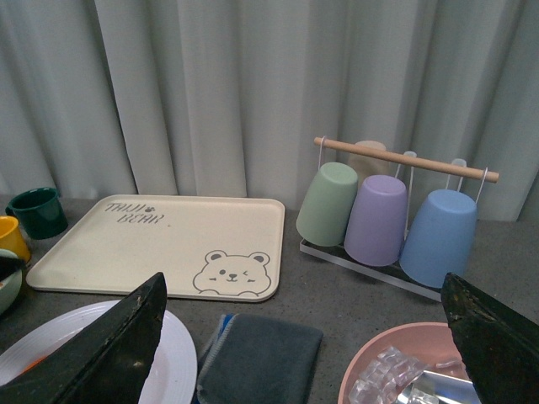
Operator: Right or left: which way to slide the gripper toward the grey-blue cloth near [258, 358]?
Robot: left
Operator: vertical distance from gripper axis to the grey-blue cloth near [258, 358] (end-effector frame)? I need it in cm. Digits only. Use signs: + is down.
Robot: 26.3
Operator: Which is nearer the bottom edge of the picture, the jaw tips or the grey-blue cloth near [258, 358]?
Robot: the grey-blue cloth near [258, 358]
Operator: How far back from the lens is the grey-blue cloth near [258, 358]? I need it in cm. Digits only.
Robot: 37.2
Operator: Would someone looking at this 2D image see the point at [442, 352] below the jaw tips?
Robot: yes
